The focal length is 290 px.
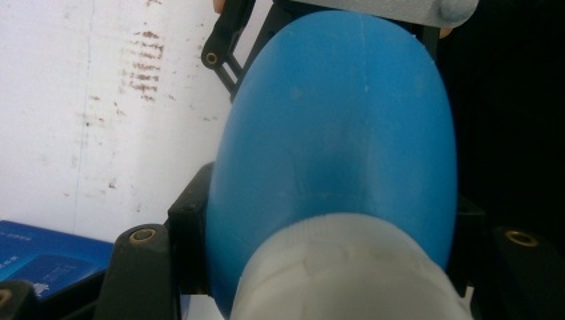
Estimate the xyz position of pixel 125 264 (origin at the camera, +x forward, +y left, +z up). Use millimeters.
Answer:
(61, 33, -22)

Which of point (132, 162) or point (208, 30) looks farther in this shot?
point (132, 162)

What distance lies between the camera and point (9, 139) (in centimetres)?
33.4

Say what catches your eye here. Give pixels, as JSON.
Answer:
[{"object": "white cap", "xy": [347, 274]}]

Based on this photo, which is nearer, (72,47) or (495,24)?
(72,47)

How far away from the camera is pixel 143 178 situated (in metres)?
0.34

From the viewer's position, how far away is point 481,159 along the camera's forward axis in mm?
342

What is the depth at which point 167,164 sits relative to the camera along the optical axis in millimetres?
342

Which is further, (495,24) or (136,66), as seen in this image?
(495,24)

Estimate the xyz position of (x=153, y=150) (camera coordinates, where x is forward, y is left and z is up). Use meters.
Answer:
(0.337, 0.151, 0.012)

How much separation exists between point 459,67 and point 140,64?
384 mm

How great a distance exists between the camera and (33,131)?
1.090 feet

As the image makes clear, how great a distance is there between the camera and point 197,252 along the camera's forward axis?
0.253ft

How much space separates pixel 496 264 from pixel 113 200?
38.5cm

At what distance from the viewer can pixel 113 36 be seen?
30.8 cm

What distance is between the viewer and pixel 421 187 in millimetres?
63

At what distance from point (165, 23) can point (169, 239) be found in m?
0.30

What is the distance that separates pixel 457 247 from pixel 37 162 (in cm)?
42.9
